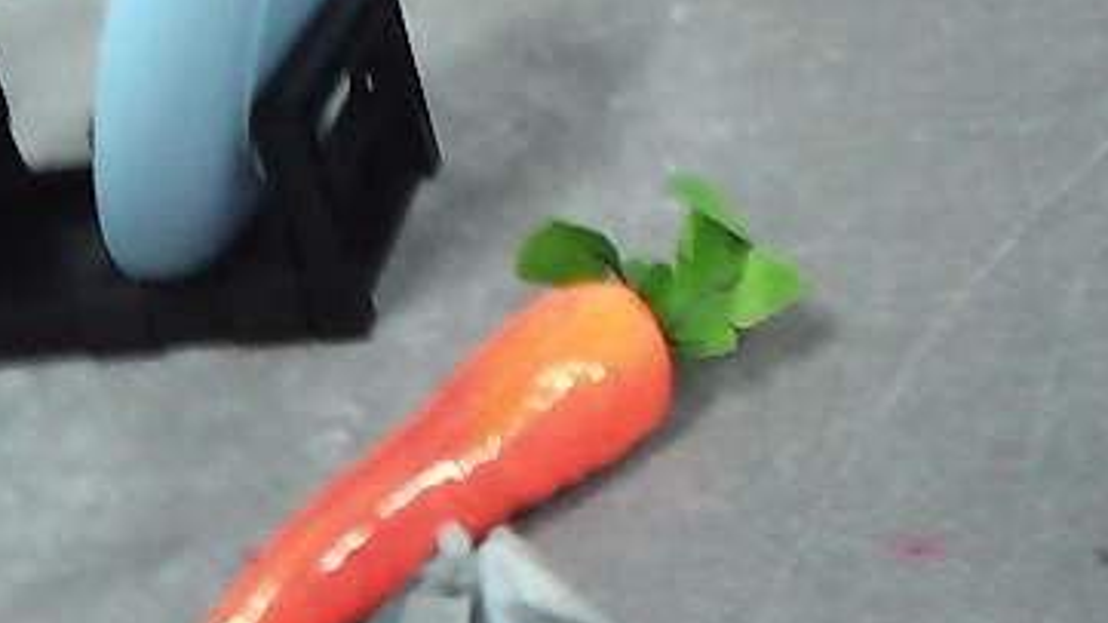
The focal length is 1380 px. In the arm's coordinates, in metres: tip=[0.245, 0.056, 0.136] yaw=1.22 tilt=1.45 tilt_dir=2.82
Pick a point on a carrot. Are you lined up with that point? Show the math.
Carrot: pixel (455, 446)
Going straight down, the gripper lands: below the picture
Gap right in the picture ≈ -0.024 m
Gap up in the picture ≈ 0.162 m
Picture right, in the arm's axes = (cos(yaw), sin(yaw)) = (cos(1.22), sin(1.22)) = (0.344, 0.939)
Picture up, in the arm's axes = (-sin(yaw), cos(yaw)) = (-0.939, 0.344)
Move = gap right × picture right + gap up × picture up = -0.024 × (0.344, 0.939) + 0.162 × (-0.939, 0.344) = (-0.160, 0.033) m
New position = tip + move = (0.245, 0.056) + (-0.160, 0.033) = (0.085, 0.089) m
Length of the move = √((-0.160)² + 0.033²) = 0.163 m
Lined up (within 0.02 m)? 0.163 ≥ 0.02, so no
